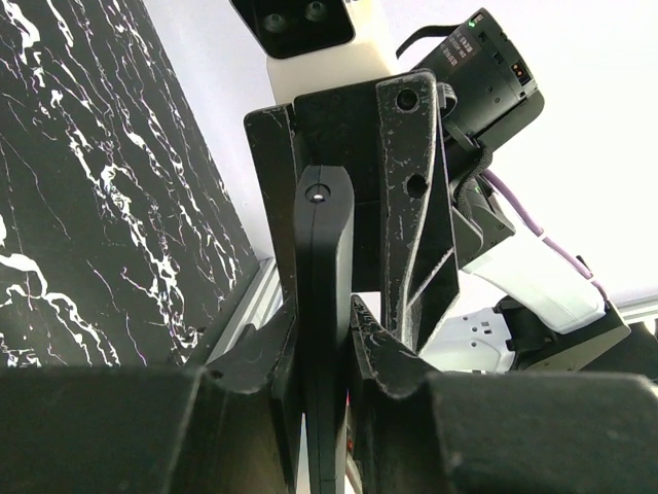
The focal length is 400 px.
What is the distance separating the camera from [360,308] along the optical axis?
0.129 m

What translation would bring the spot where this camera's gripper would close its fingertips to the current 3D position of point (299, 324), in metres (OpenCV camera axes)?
(-0.005, -0.002, -0.057)

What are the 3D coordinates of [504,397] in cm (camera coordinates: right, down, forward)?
(1.4, 1.2, 3.3)

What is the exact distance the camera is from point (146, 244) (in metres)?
0.427

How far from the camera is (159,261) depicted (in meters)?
0.440

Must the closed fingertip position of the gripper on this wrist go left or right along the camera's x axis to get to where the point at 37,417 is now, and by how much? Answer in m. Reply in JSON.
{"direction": "left", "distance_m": 0.022}

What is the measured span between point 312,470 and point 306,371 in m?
0.038

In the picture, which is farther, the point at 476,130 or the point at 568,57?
the point at 568,57

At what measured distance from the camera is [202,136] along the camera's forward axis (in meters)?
0.625

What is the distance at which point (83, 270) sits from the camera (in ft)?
1.104

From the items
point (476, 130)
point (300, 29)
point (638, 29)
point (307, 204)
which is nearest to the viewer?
point (307, 204)

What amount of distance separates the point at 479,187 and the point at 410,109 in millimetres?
171

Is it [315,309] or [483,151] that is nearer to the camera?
[315,309]

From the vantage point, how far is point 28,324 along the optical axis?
0.910 ft

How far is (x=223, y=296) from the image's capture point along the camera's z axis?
1.830ft

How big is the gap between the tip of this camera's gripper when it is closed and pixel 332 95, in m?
0.086

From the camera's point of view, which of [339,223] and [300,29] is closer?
[339,223]

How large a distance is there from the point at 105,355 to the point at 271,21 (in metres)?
0.302

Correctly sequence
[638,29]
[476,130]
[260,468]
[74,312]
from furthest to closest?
[638,29] > [74,312] > [476,130] > [260,468]

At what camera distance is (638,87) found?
0.608 m

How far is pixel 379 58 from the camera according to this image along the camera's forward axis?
165mm

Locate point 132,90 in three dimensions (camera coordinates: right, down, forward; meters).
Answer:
(-0.238, -0.193, 0.477)

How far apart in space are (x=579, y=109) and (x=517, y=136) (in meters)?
0.099

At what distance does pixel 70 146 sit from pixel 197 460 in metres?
0.407

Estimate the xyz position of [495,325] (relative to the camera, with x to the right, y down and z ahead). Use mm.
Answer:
(186, 84, 451)

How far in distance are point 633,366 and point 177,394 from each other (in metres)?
1.044

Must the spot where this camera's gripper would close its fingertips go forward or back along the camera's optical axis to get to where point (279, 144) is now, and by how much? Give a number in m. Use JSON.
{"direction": "forward", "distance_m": 0.018}
